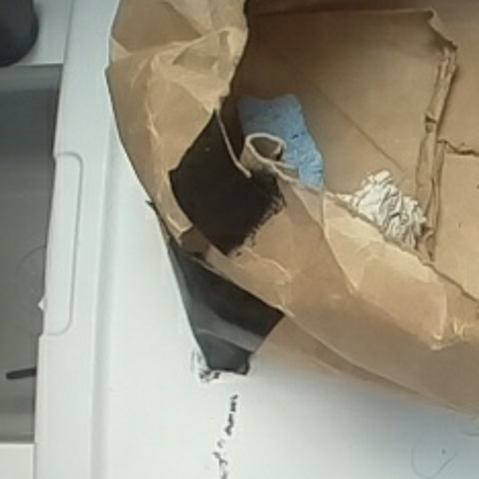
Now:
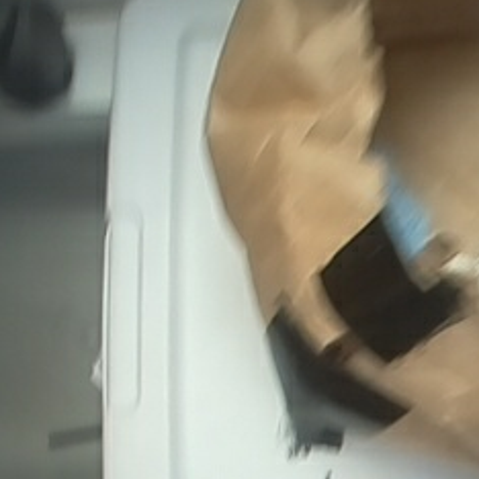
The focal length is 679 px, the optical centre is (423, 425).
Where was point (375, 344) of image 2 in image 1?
[214, 239]
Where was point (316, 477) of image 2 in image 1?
[224, 398]
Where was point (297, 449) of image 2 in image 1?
[208, 372]
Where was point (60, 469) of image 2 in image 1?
[13, 397]
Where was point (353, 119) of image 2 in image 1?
[224, 49]
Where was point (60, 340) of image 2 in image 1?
[20, 279]
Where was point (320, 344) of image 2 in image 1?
[174, 236]
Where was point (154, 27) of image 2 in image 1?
out of view
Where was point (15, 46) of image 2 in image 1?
out of view
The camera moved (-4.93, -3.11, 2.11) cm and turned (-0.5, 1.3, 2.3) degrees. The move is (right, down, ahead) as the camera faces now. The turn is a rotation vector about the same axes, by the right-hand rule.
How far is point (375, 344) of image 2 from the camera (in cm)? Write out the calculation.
Same point in image 1: (214, 239)
Lens distortion: small
With the camera's turn undone = (214, 239) rotated by (0.5, -1.3, -2.3) degrees = (189, 240)
Parallax in x = 189 - 375 = -186 px
Pixels from centre = 189 - 423 = -234 px
Depth = (focal length * move right - pixels from centre * move ahead) / parallax = (679 * (-4.93) - (-234) * 2.11) / (-186) = (-3347.47 - (-493.74)) / (-186) = -2853.73 / (-186) = 15.3 cm
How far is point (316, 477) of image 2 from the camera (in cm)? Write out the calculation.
Same point in image 1: (224, 398)
Lens distortion: small
With the camera's turn undone = (224, 398) rotated by (0.5, -1.3, -2.3) degrees = (206, 400)
Parallax in x = 206 - 316 = -110 px
Pixels from centre = 206 - 423 = -217 px
Depth = (focal length * move right - pixels from centre * move ahead) / parallax = (679 * (-4.93) - (-217) * 2.11) / (-110) = (-3347.47 - (-457.87)) / (-110) = -2889.6 / (-110) = 26.3 cm
